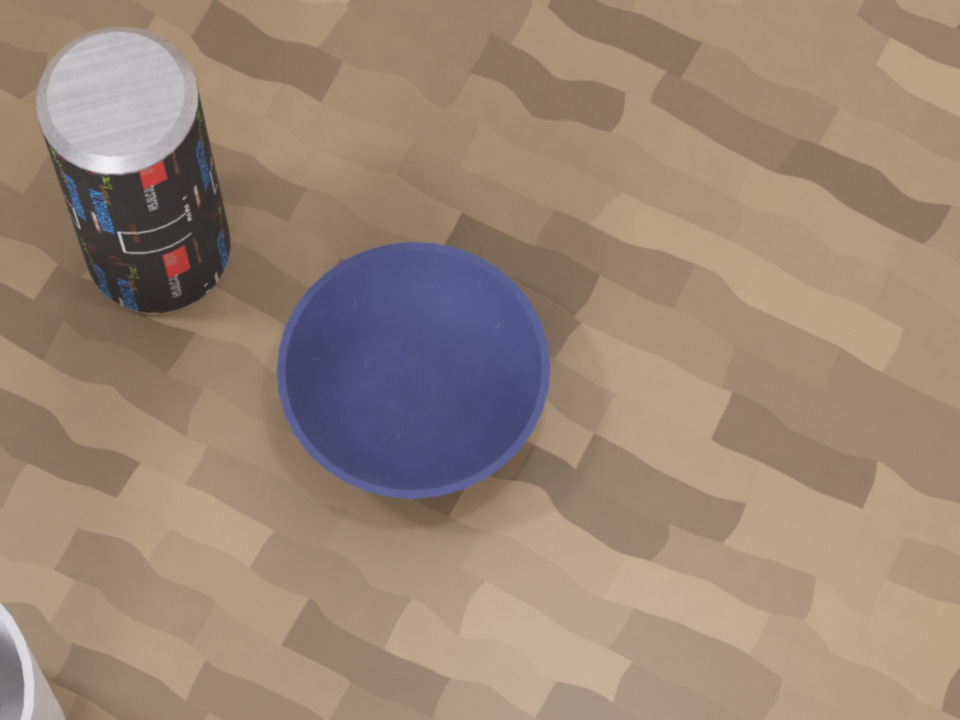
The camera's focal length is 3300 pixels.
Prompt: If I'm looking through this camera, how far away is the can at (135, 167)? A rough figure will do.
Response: 107 cm

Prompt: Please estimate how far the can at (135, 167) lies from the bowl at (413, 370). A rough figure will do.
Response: 16 cm

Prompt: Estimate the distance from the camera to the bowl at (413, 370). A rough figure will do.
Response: 118 cm

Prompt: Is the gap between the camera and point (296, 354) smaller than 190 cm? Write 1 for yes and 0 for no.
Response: 1

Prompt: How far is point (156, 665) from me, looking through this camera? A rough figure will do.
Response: 115 cm

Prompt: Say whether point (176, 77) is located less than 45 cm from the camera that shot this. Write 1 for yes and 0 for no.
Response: 0

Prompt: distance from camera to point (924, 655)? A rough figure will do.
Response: 114 cm

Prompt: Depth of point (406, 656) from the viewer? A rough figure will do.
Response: 115 cm

